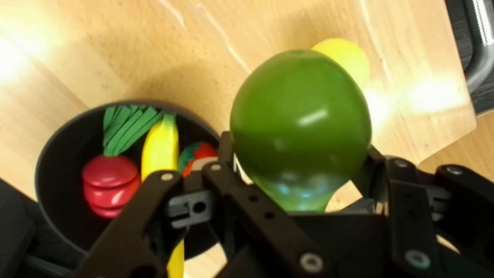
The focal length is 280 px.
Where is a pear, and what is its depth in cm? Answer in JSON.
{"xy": [301, 116], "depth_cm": 12.9}
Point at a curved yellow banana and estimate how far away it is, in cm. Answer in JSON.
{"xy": [160, 151], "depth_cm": 25.2}
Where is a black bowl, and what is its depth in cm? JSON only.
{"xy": [64, 166], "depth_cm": 24.9}
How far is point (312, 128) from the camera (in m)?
0.130
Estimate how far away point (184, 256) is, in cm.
28.6
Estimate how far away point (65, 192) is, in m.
0.258
